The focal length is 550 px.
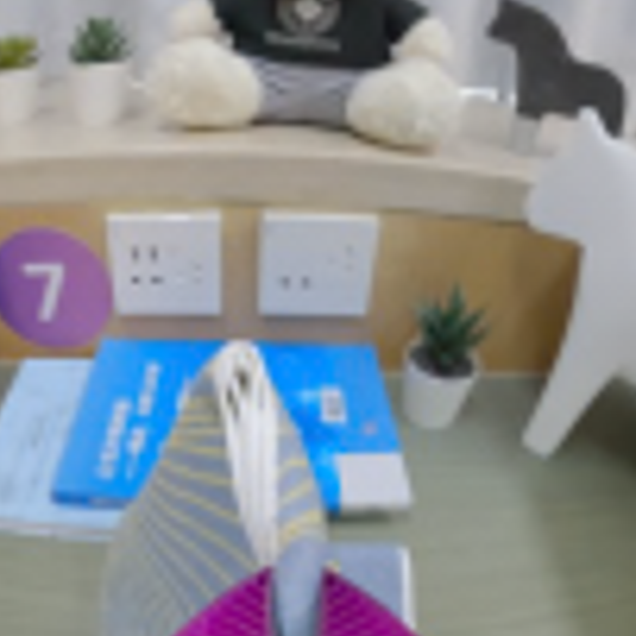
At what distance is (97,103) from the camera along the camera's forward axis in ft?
1.41

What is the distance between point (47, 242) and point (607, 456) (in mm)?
507

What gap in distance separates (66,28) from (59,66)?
65 mm

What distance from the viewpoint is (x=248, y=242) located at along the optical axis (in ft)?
1.38

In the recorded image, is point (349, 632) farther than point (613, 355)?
No

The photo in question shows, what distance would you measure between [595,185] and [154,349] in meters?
0.36

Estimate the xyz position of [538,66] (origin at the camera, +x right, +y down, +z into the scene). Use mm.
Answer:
(199, -229, 431)

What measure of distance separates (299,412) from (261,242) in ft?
0.43

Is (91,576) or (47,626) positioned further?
(91,576)

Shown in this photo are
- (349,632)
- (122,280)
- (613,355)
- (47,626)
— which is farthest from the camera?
(122,280)

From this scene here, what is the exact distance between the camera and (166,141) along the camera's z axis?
0.40 meters

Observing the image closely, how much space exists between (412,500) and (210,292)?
0.728 ft

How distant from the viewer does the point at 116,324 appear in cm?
44.7

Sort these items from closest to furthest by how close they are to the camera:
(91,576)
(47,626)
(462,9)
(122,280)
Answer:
(47,626)
(91,576)
(122,280)
(462,9)

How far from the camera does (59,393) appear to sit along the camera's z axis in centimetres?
41.2

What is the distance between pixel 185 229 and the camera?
40.2cm

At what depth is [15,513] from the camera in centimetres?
31.0

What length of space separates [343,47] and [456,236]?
0.583 ft

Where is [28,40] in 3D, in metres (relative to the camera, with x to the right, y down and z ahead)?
(-0.280, -0.282, 0.440)

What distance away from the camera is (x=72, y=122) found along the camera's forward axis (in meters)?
0.45

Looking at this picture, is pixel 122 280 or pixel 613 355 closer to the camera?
pixel 613 355

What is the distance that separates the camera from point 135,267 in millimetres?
415

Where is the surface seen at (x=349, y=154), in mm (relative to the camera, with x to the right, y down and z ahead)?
(24, -122, 396)
